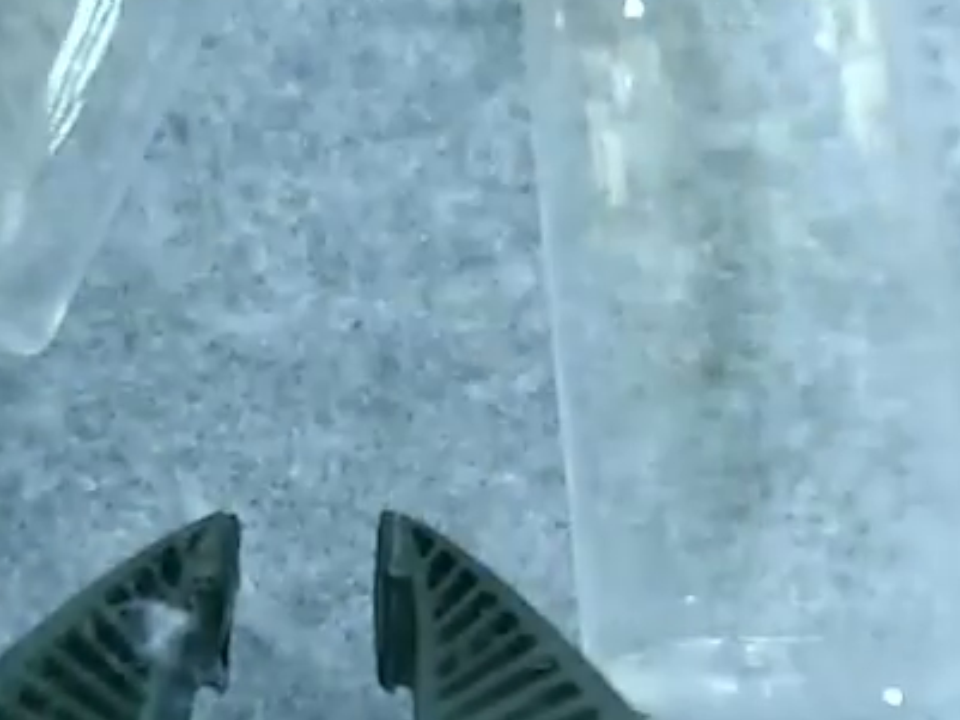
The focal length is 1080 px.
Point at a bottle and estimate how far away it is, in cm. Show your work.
Position in the image: (786, 551)
Edges: (546, 267), (941, 230)
Size in pixels = sqrt((941 - 546)^2 + (267 - 230)^2) = 397 px
Physical size ≈ 5.4 cm
Distance from the camera = focal length * physical size / size in pixels = 1080 * 5.4 / 397 = 14.7 cm
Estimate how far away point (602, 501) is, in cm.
13.7
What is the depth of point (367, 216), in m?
0.14
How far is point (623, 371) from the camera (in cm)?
13.9
